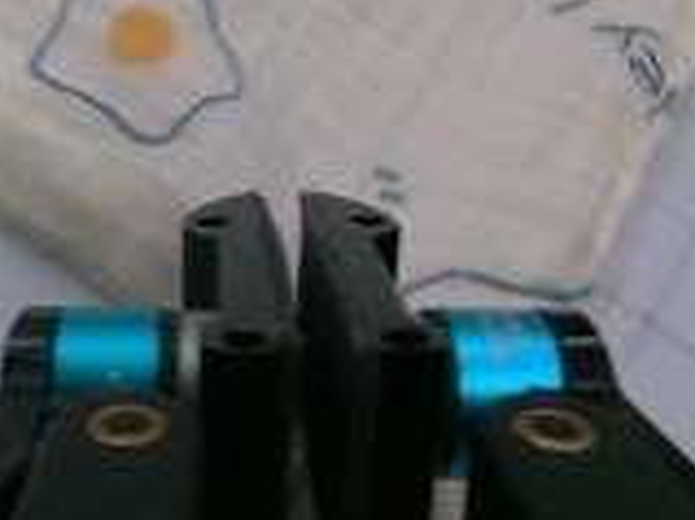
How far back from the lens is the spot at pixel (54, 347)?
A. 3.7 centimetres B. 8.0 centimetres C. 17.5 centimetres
B
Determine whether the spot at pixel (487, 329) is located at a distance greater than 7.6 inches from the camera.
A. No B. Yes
A
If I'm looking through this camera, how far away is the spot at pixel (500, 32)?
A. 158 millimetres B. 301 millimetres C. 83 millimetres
A
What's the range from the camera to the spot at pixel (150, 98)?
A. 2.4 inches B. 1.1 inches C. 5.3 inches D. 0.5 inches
C
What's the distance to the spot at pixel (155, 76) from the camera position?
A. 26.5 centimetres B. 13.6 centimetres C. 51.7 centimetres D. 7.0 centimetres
B
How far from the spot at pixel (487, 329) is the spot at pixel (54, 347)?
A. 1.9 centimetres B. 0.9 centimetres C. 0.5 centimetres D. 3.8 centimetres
D
